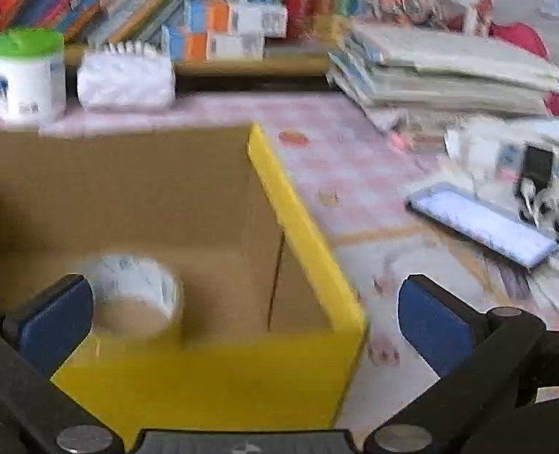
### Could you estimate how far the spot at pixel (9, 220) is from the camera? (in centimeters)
39.4 centimeters

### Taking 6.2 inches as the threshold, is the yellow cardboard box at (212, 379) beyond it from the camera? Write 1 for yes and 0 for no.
1

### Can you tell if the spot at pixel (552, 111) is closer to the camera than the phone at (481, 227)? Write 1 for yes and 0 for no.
0

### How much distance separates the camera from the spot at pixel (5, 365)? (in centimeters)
7.2 centimeters

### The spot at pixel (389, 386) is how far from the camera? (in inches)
14.5 inches

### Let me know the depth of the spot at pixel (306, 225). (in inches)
12.0 inches

